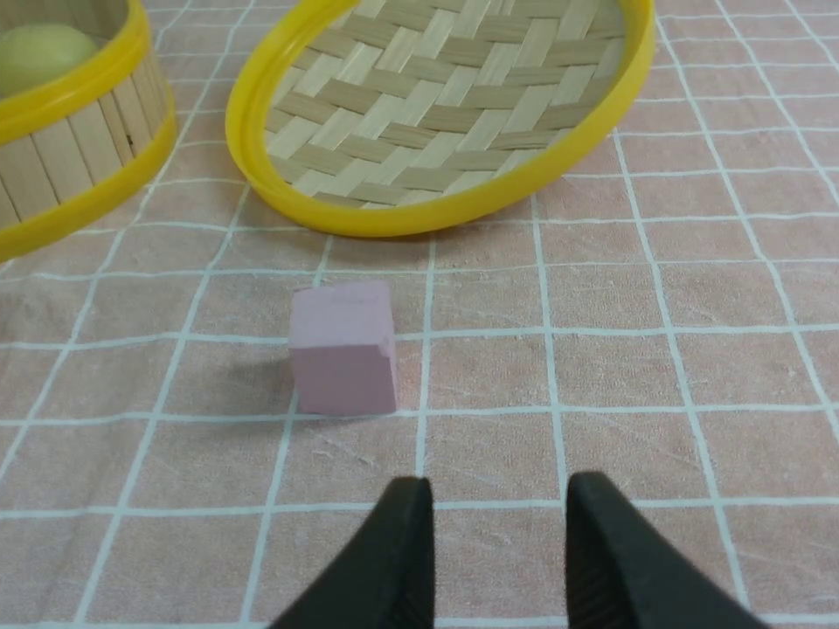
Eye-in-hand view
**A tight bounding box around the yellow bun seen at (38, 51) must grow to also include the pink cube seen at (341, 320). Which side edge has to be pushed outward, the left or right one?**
right

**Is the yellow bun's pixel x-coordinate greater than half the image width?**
no

